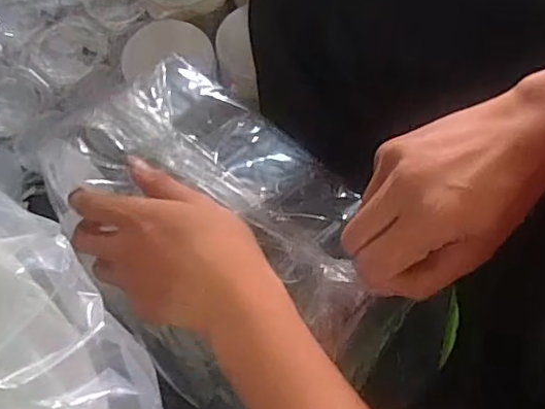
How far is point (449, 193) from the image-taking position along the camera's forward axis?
0.301 m

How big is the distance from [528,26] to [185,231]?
26.8cm

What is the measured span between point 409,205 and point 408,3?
16.8 cm

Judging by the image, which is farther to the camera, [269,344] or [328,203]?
[328,203]

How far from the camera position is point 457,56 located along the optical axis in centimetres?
40.4

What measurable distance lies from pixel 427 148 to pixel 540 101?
0.070 metres

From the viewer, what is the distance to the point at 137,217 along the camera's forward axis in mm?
383

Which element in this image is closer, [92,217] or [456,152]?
[456,152]

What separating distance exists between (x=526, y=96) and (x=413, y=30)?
10.7 cm

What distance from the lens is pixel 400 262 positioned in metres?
0.321

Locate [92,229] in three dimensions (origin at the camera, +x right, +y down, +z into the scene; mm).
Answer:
(-123, 16, 410)

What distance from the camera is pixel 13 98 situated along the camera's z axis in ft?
2.384

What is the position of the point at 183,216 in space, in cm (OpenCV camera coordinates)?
(-5.6, 0.7, 37.6)

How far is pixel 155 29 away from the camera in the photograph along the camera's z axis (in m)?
0.594

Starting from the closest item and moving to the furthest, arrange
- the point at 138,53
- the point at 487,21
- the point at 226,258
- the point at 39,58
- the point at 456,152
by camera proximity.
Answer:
the point at 456,152 → the point at 226,258 → the point at 487,21 → the point at 138,53 → the point at 39,58

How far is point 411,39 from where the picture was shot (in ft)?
1.333

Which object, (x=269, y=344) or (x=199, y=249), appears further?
(x=199, y=249)

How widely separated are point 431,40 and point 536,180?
5.32 inches

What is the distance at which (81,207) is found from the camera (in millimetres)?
407

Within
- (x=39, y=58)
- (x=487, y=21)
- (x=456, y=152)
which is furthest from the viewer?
(x=39, y=58)

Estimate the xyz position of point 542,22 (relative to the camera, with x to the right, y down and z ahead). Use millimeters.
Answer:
(185, -125, 399)

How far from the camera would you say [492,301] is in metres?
0.359

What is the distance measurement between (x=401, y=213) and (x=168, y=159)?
187 millimetres
